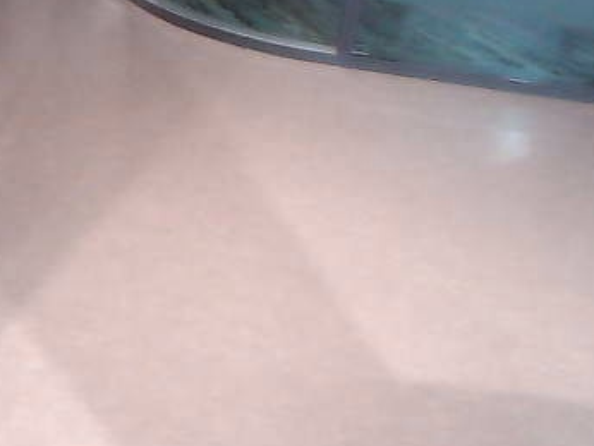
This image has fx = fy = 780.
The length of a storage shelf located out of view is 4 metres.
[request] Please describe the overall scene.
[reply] A smooth, pale pinkish surface fills most of the view, crossed by soft, angular areas of light and shadow. Along the top, a curved dark grey frame borders teal, glass-like panels. A small bluish-white glow appears on the surface toward the right.
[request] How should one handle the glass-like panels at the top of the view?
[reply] Gently, avoiding knocks and scratches.
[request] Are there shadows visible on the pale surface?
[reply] Yes, there are.
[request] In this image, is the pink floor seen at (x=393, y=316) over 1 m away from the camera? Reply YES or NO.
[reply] YES
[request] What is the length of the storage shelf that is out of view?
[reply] The storage shelf is 4 metres long.
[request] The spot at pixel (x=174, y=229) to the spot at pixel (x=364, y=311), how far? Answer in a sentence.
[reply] That's roughly 0.45 m.
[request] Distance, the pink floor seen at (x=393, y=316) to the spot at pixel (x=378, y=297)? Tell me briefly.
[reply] Estimated: 0.06 m.
